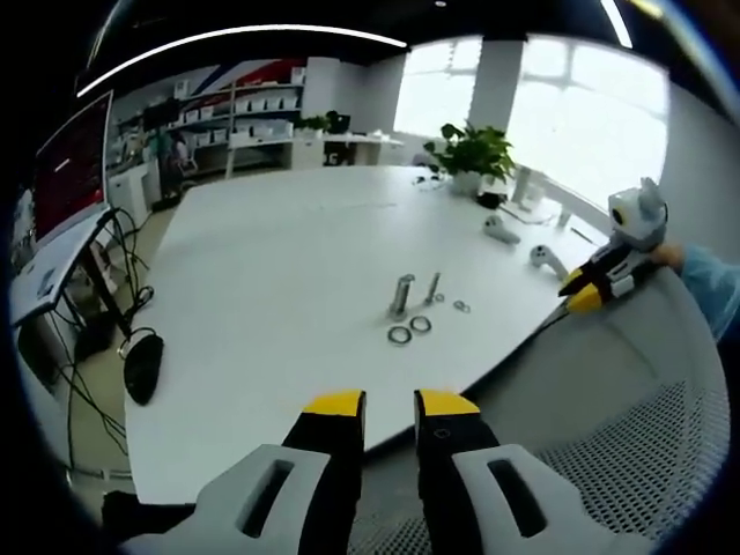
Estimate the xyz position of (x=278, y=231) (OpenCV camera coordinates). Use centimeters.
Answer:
(-25.7, -12.2, 54.4)

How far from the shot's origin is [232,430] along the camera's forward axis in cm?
19.5

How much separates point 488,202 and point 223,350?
1058 mm

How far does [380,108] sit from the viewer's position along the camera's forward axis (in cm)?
398.5

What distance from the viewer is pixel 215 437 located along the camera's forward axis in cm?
18.1

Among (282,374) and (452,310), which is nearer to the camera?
(282,374)

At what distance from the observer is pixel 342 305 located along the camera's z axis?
0.381 m

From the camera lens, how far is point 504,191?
3.779 feet

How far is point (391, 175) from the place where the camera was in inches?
44.56

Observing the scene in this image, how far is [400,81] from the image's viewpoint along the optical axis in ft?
11.113

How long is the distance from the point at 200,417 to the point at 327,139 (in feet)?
10.349

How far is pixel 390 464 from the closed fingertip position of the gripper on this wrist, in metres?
0.164

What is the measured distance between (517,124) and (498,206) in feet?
7.806

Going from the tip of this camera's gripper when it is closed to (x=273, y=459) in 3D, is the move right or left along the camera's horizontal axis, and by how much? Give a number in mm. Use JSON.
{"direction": "left", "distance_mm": 30}

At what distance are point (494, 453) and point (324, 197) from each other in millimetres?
814

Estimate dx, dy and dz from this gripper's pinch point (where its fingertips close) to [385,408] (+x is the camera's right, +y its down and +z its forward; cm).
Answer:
(0.4, 9.4, 13.1)

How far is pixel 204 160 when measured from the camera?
11.342 ft

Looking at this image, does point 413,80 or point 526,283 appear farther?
point 413,80

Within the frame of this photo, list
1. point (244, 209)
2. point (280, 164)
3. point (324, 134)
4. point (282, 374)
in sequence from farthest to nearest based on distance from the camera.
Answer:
point (280, 164)
point (324, 134)
point (244, 209)
point (282, 374)

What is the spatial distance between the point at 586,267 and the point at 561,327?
22.1 cm

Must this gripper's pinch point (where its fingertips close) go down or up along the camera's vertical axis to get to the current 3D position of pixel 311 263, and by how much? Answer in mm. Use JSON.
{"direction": "up", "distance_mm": 88}

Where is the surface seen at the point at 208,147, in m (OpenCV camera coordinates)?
(-3.494, -2.679, 3.377)

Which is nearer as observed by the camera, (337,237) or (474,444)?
(474,444)

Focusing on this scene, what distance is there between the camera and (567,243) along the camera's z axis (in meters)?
0.835

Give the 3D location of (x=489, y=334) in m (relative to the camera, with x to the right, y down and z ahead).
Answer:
(0.172, 0.086, 0.370)

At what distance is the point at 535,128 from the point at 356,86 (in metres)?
3.978

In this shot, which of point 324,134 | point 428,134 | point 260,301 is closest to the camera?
point 260,301
